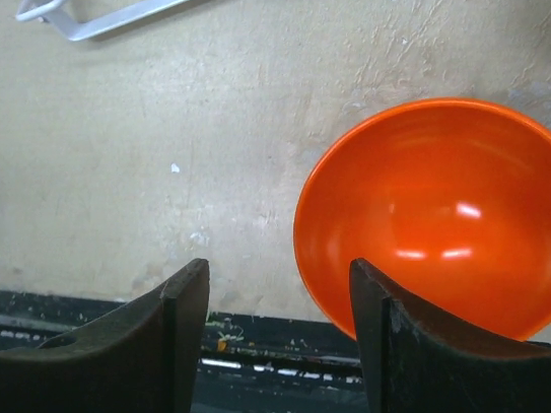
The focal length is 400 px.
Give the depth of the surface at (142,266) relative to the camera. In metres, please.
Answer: The camera is 0.266 metres from the surface at (142,266).
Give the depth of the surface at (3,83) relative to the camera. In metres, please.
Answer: The camera is 0.248 metres from the surface at (3,83).
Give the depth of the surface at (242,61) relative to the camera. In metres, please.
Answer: The camera is 0.208 metres from the surface at (242,61).
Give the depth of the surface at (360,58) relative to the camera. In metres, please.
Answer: The camera is 0.193 metres from the surface at (360,58).
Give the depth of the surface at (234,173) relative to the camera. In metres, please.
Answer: The camera is 0.228 metres from the surface at (234,173).
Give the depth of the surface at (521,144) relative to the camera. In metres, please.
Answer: The camera is 0.150 metres from the surface at (521,144).
